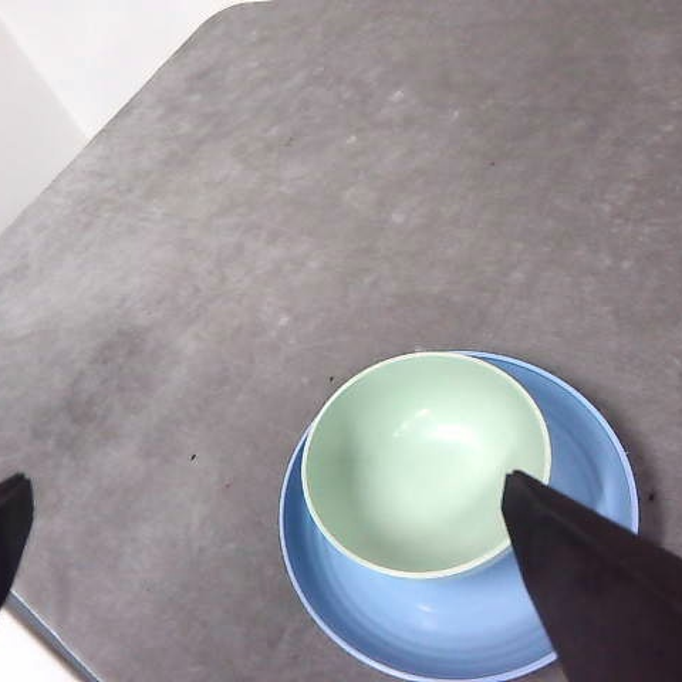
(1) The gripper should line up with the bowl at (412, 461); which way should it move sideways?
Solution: Right.
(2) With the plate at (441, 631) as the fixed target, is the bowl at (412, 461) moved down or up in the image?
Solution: Down.
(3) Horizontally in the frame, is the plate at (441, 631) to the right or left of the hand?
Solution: Right.
